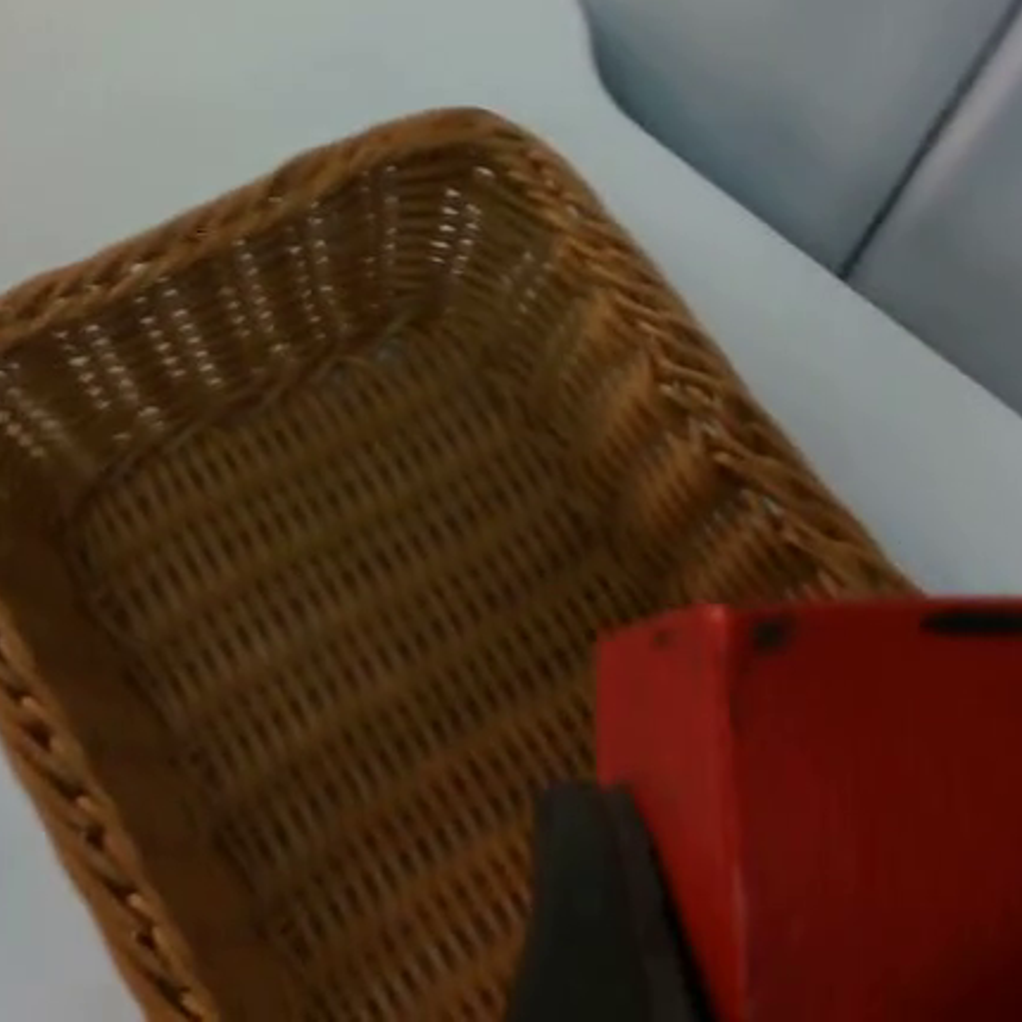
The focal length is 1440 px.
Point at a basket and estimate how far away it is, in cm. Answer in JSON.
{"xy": [279, 500], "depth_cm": 40.4}
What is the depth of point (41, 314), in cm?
36.4
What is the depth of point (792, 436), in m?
0.43
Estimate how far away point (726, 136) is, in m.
0.49
